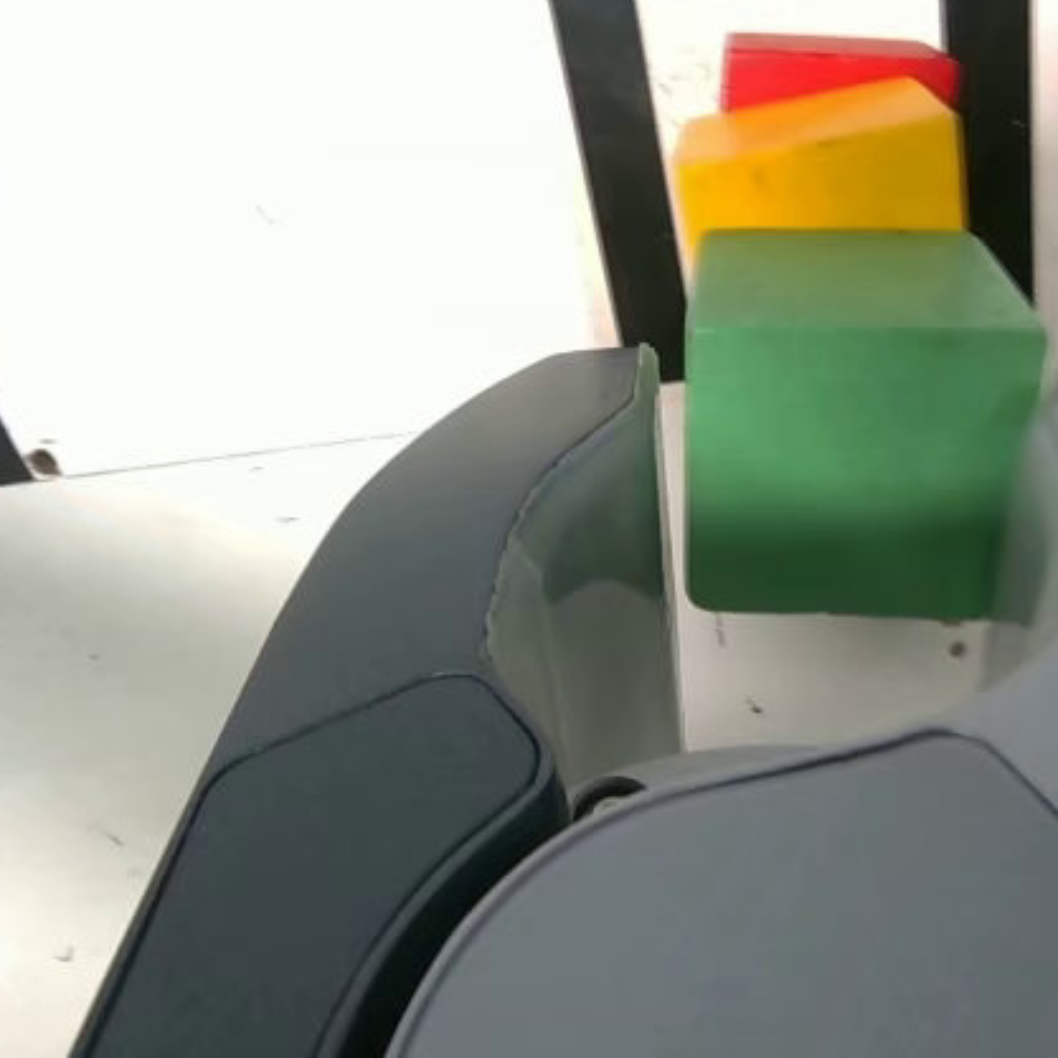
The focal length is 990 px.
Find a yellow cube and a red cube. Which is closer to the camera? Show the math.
Yellow cube: pixel (820, 158), depth ≈ 14.4 cm
Red cube: pixel (835, 69), depth ≈ 17.2 cm
Depths: 14.4 < 17.2
Closer: yellow cube
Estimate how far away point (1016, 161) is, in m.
0.214
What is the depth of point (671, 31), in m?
0.207
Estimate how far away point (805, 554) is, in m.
0.112
